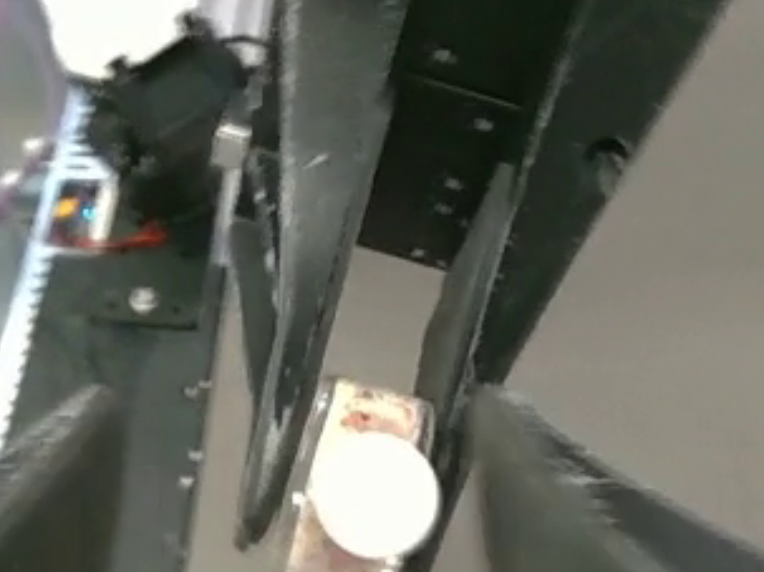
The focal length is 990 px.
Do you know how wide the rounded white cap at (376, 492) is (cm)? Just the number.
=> 2.0
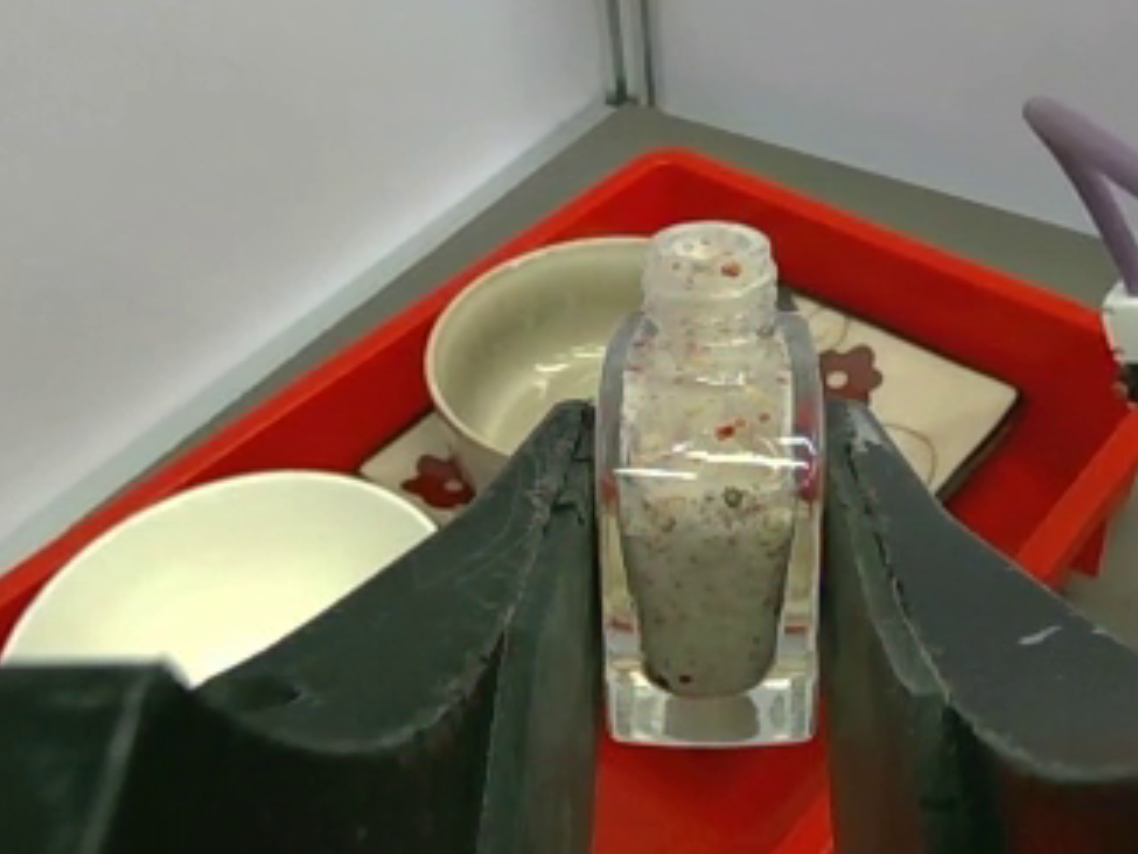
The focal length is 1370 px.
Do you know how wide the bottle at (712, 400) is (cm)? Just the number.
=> 2.0
